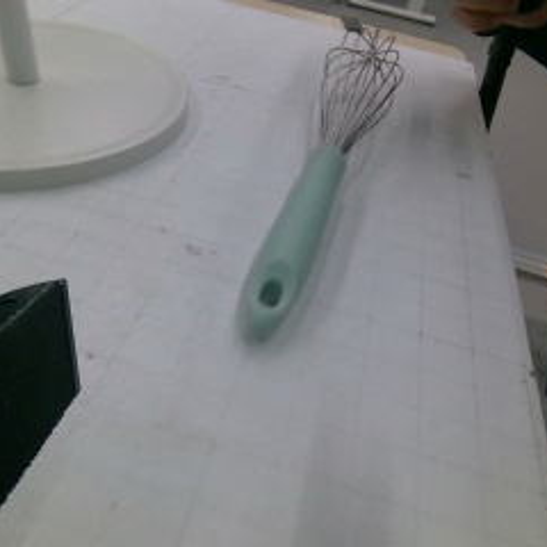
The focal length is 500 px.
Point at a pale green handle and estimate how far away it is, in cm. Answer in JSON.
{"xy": [283, 263], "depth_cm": 21.0}
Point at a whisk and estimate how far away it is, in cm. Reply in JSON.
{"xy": [361, 69], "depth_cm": 44.9}
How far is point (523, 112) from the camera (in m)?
2.196
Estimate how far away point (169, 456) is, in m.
0.164
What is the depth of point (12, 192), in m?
0.250
